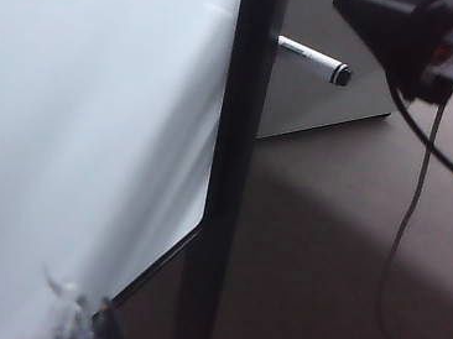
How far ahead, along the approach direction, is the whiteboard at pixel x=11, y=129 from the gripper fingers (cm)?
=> approx. 15.9 cm
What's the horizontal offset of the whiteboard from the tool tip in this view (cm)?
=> left: 5.5 cm
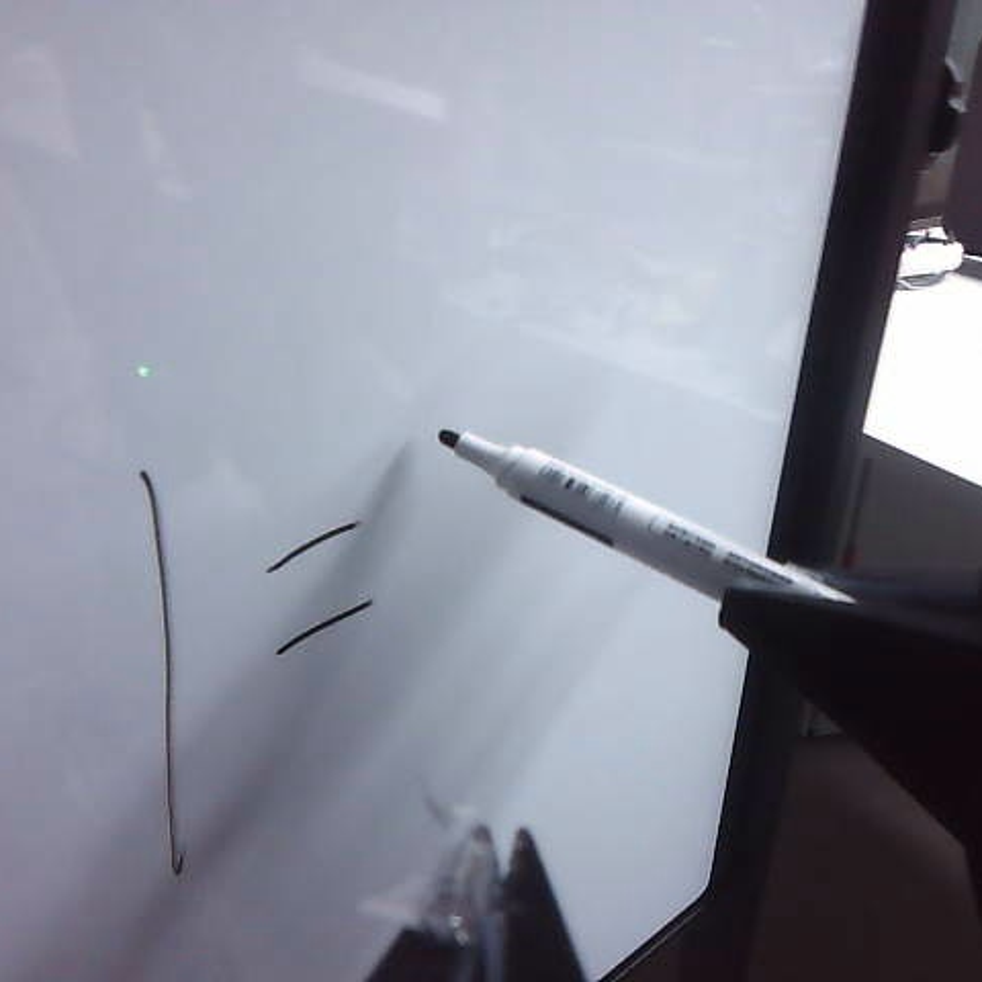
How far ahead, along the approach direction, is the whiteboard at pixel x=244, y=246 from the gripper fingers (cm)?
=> approx. 14.5 cm
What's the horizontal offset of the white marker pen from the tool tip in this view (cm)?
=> right: 1.7 cm
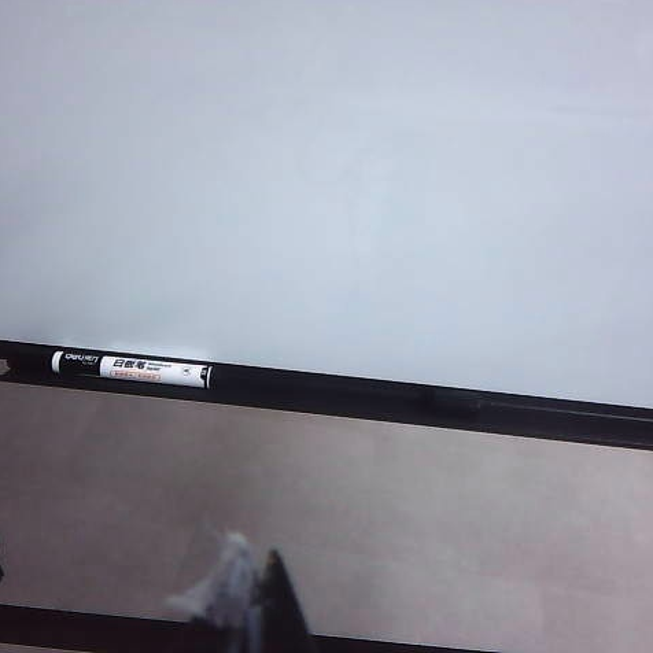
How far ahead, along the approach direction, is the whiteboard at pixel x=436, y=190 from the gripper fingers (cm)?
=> approx. 28.8 cm
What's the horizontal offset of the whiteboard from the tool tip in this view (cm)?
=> right: 7.6 cm
